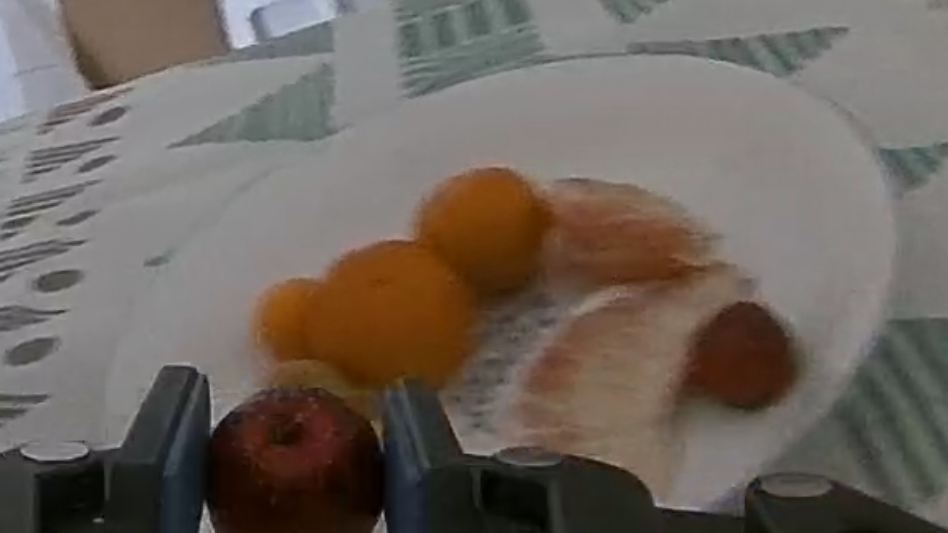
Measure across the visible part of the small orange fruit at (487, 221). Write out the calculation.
Real size ~ 3.5 cm
Endpoints: (444, 182), (537, 267)
Size in pixels = sqrt((537 - 444)**2 + (267 - 182)**2) = 126 px
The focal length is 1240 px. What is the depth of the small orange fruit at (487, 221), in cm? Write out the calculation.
Distance = focal length * real size / size in pixels = 1240 * 3.5 / 126 = 34.4 cm
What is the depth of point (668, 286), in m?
0.298
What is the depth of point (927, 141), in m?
0.333
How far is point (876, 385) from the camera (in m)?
0.267
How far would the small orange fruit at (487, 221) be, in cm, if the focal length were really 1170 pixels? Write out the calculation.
Distance = focal length * real size / size in pixels = 1170 * 3.5 / 126 = 32.5 cm
